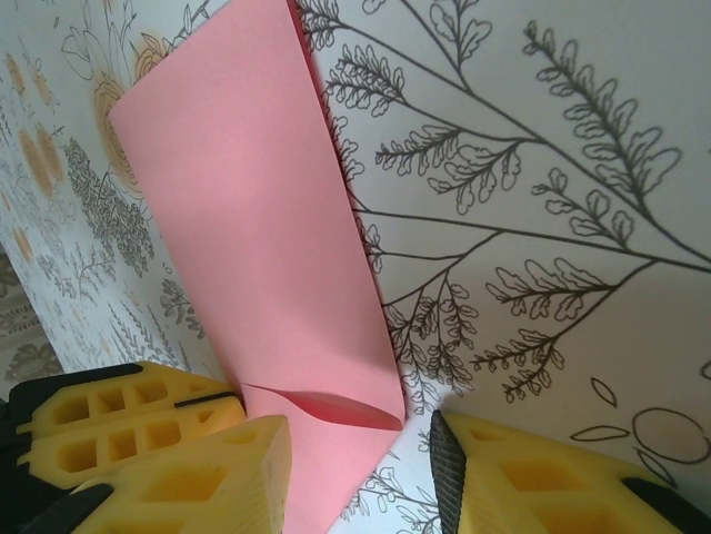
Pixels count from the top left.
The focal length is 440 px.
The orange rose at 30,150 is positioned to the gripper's left.
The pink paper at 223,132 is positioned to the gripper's left.
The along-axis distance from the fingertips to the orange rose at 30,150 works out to 18.9 cm.
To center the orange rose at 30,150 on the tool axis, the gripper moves 19.2 cm to the left and 2.7 cm up.
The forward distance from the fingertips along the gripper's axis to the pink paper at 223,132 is 4.2 cm.
